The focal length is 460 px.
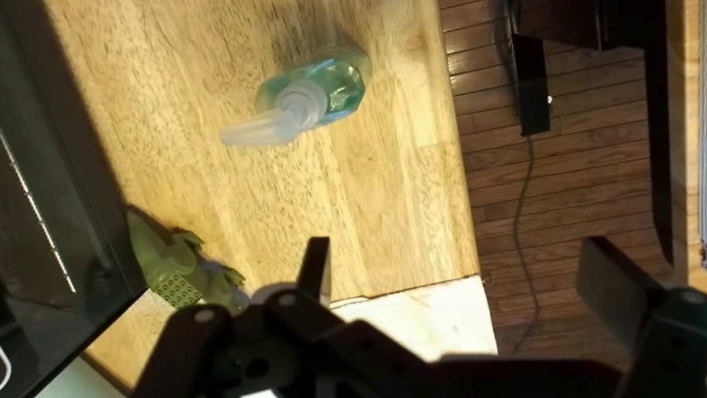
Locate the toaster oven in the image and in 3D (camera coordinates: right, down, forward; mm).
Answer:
[21,143], at (-249, -42, 356)

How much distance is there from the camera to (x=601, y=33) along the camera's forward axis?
23.86 inches

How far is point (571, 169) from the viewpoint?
1325 mm

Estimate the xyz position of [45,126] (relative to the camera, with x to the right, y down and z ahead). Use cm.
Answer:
(-24.1, -5.7, 37.2)

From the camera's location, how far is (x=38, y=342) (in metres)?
0.350

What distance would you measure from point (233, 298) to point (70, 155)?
187 millimetres

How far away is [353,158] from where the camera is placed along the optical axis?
41.5 cm

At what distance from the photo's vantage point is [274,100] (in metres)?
0.280

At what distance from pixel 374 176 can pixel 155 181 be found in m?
0.205

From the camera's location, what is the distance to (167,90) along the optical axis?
407 millimetres

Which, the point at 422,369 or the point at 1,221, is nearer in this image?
the point at 422,369

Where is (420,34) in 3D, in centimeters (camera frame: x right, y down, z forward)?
(5.4, -13.3, 37.2)

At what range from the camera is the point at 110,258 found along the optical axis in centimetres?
41.6

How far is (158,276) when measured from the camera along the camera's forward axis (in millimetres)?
416

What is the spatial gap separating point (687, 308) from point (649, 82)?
1.568ft

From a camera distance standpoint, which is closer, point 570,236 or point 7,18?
point 7,18

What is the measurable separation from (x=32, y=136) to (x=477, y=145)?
114.4 cm

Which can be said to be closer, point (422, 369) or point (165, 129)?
point (422, 369)
